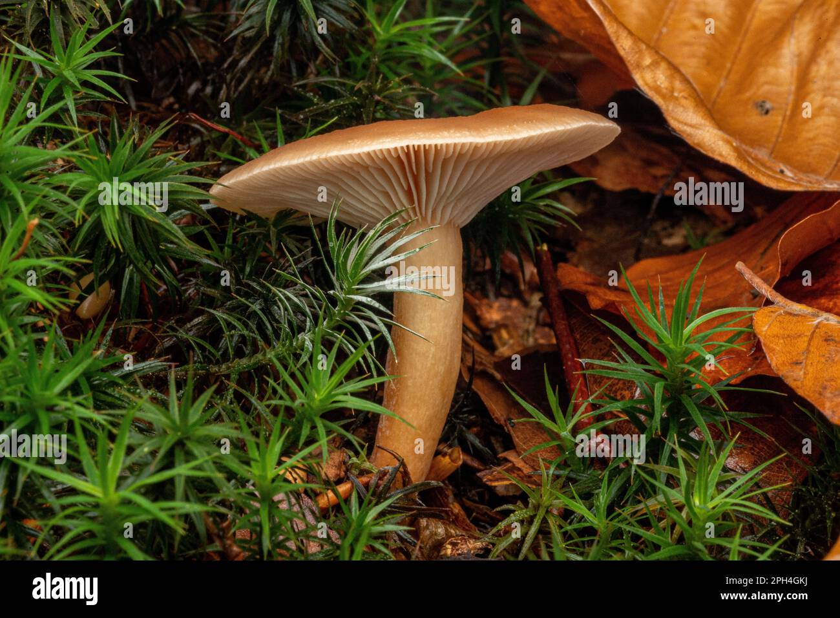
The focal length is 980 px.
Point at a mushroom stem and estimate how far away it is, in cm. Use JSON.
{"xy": [424, 355], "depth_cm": 12.2}
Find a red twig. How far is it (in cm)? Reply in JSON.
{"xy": [563, 334], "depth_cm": 12.7}
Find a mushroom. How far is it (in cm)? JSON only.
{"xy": [428, 198], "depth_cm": 11.9}
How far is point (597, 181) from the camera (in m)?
0.16
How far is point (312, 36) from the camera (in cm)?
12.7
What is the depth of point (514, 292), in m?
0.15
